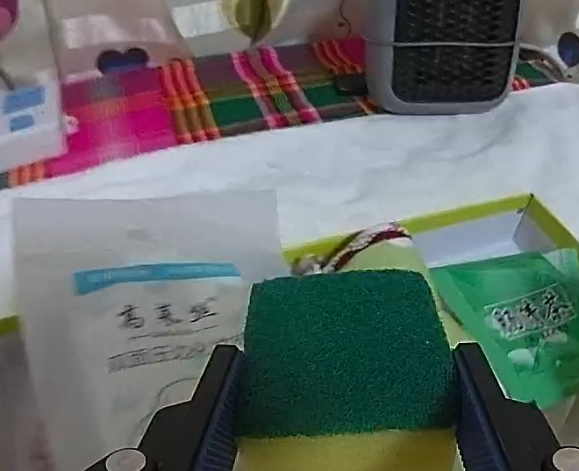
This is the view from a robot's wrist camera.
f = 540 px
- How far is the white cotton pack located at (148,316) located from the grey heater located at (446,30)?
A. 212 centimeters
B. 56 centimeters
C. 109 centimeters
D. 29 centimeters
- D. 29 centimeters
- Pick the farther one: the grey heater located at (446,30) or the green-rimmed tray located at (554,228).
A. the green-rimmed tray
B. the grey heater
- B. the grey heater
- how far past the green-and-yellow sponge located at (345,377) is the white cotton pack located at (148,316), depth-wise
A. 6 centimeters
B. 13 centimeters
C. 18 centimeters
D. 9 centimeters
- A. 6 centimeters
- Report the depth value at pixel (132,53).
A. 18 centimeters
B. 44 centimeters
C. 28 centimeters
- B. 44 centimeters
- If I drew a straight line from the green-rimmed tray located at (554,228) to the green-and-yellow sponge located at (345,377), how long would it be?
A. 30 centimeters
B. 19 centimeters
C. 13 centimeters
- B. 19 centimeters
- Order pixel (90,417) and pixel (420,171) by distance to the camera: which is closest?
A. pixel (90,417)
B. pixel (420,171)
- A. pixel (90,417)
